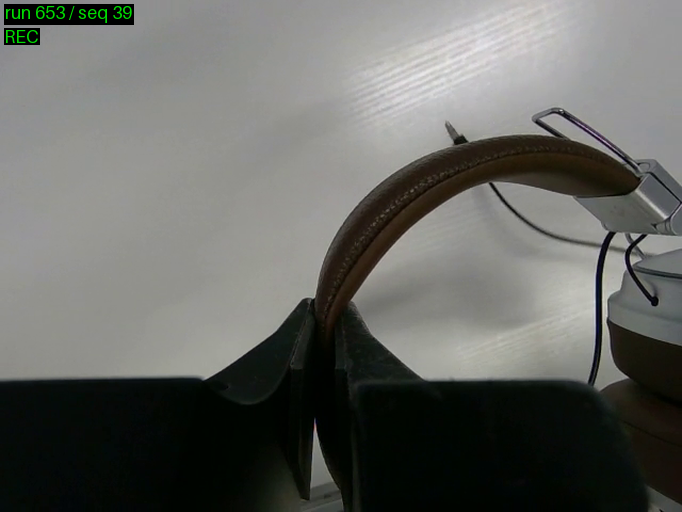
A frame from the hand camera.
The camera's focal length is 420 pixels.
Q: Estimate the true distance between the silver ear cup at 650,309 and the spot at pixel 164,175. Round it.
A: 0.31 m.
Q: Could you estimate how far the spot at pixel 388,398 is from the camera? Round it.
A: 0.03 m.
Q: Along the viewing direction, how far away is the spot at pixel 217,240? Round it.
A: 0.31 m.
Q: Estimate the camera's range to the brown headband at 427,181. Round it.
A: 0.12 m.
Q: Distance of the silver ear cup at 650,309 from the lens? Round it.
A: 0.15 m.
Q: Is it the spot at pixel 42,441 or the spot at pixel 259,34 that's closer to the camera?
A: The spot at pixel 42,441.
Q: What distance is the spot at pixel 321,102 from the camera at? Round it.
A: 0.30 m.
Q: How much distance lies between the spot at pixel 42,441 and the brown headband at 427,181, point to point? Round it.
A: 0.11 m.
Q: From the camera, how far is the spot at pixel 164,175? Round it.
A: 0.31 m.
